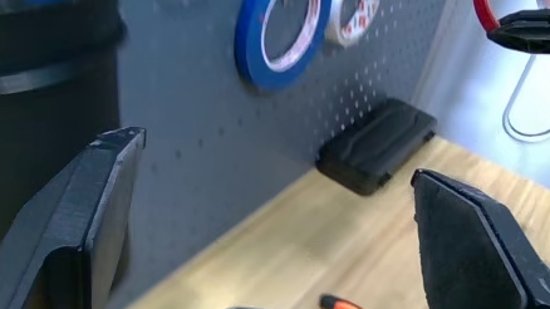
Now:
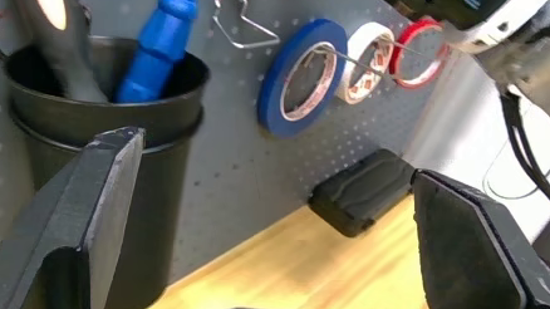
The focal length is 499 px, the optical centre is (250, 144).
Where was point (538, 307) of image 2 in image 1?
on the gripper
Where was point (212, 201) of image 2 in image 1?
[201, 173]
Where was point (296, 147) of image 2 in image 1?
[291, 102]
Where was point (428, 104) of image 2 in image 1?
[435, 44]
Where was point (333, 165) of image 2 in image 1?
[337, 120]
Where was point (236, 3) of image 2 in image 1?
out of view
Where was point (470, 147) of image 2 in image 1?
[485, 87]
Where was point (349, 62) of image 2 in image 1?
out of view
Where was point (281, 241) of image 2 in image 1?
[292, 211]
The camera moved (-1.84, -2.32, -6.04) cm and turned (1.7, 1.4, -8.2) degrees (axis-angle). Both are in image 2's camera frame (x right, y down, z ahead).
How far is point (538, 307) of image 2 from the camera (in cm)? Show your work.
Match in image 1: it moves with the camera, so can't triangulate
Depth by eye ≈ 7.8 cm
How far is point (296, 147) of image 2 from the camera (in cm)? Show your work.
Match in image 1: (291, 102)
Lens distortion: small
With the camera's turn undone = (291, 102) rotated by (-1.7, -1.4, 8.2) degrees = (283, 122)
Disparity in y = 122 − 147 = -25 px
Pixels from centre = 122 − 144 = -22 px
Depth = (focal length × move down − pixels from centre × move ahead) / disparity = (499 × (-2.32) − (-22) × (-6.04)) / (-25) = (-1157.68 − 132.88) / (-25) = -1290.56 / (-25) = 51.6 cm
